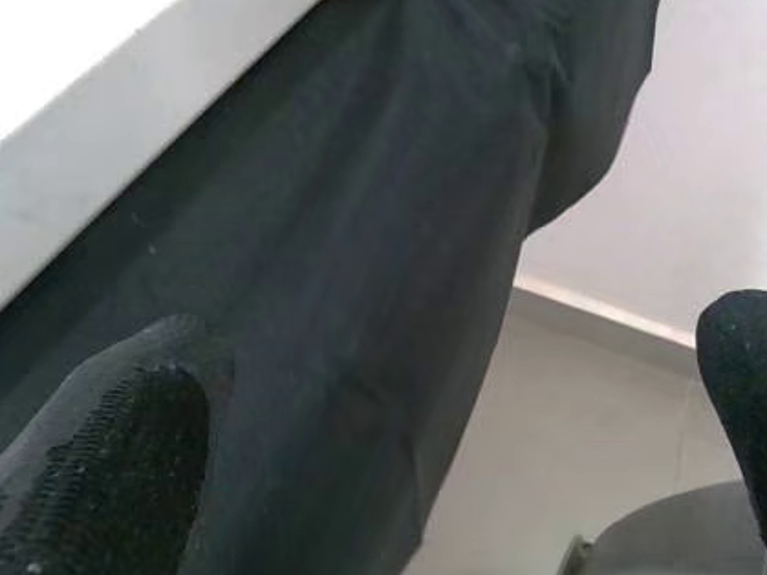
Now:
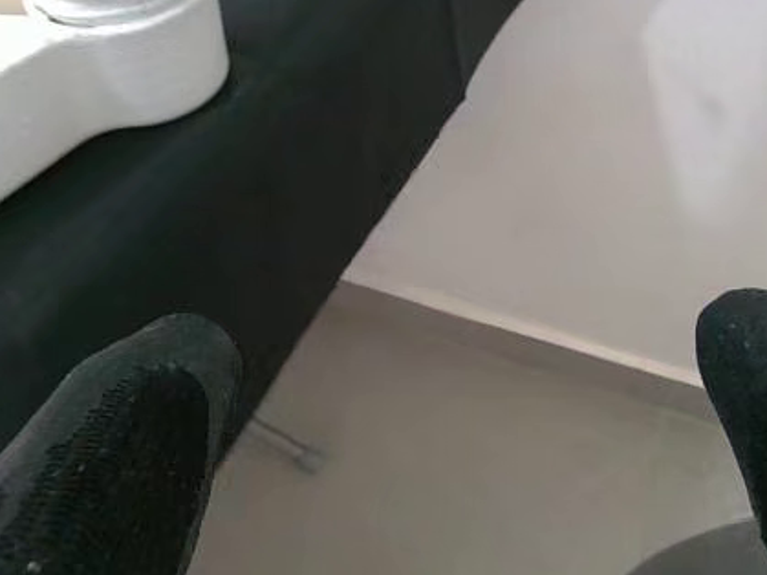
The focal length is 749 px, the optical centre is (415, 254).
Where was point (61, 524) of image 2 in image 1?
on the gripper
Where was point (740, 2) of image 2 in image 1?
out of view
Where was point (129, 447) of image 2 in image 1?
on the gripper
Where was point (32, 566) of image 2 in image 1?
on the gripper
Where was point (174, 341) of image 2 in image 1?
on the gripper
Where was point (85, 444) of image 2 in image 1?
on the gripper
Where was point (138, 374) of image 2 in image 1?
on the gripper
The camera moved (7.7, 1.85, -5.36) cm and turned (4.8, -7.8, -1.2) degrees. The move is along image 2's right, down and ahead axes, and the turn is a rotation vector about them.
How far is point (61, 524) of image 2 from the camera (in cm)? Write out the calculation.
Same point in image 1: it moves with the camera, so can't triangulate
Depth by eye ≈ 6.2 cm
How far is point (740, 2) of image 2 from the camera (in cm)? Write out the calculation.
Same point in image 1: out of view, so can't triangulate
Depth by eye ≈ 54.9 cm
